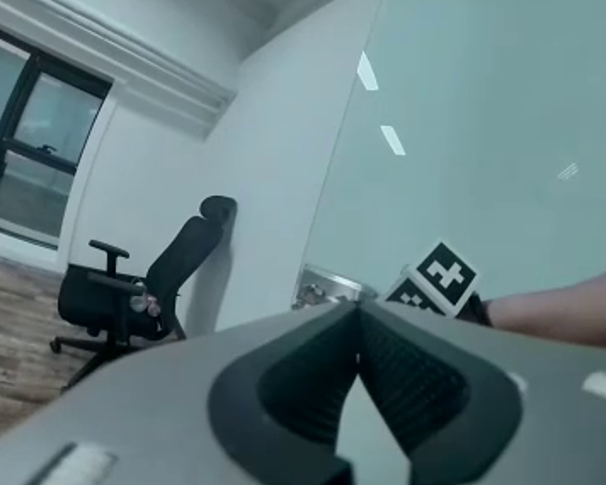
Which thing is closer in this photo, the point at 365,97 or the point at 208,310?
the point at 365,97

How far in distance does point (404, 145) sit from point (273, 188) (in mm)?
789

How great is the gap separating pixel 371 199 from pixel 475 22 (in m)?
0.425

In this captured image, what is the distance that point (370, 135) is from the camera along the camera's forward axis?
467 millimetres

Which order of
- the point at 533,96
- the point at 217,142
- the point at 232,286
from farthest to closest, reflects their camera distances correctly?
the point at 217,142, the point at 232,286, the point at 533,96

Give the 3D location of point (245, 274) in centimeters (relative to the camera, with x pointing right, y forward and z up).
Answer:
(-25.3, 118.8, -14.6)

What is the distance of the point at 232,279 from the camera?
1.291 meters

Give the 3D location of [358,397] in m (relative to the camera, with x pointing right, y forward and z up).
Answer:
(0.083, 0.422, -0.269)

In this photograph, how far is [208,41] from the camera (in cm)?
200.8

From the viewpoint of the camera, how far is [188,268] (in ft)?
4.475

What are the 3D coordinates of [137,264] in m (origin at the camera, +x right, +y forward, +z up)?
(-1.563, 2.371, -0.260)

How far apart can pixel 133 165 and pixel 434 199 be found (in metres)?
2.593

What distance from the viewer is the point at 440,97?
1.199ft

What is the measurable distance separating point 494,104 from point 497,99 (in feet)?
0.038

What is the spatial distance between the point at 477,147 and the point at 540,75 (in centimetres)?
16.9

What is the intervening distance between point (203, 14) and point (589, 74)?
2.954 m

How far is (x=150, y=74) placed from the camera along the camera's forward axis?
188.7 cm

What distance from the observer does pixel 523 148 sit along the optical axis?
27.0cm

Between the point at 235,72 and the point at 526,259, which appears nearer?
the point at 526,259

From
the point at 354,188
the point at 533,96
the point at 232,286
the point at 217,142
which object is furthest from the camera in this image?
the point at 217,142

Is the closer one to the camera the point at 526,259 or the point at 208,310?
the point at 526,259

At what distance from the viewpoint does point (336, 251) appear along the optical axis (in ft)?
1.630

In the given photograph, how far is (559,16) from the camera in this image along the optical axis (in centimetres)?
18.9
